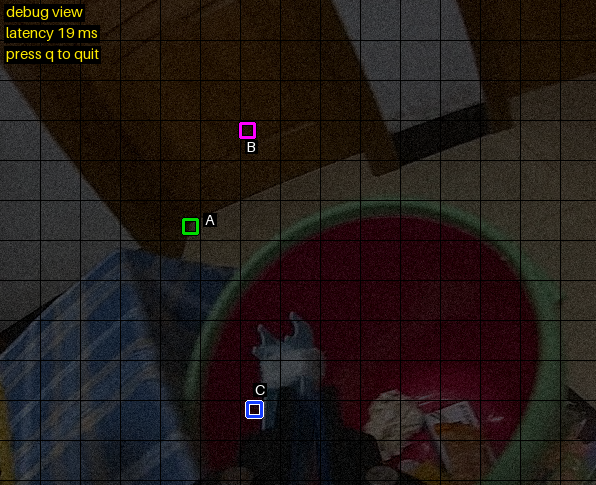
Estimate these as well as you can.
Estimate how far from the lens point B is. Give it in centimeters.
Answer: 148.7 cm.
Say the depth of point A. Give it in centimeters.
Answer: 170.8 cm.
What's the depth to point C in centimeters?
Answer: 31.3 cm.
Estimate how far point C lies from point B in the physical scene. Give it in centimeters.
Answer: 131.0 cm.
